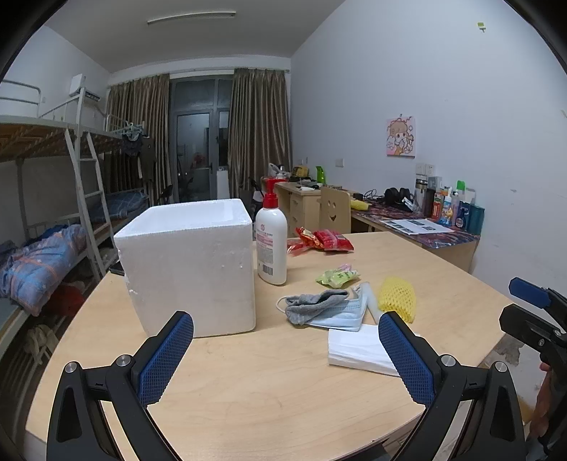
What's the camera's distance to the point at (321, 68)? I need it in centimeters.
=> 230.8 cm.
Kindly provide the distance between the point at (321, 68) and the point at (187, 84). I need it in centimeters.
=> 233.7 cm.
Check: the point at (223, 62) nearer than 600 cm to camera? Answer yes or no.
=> Yes.
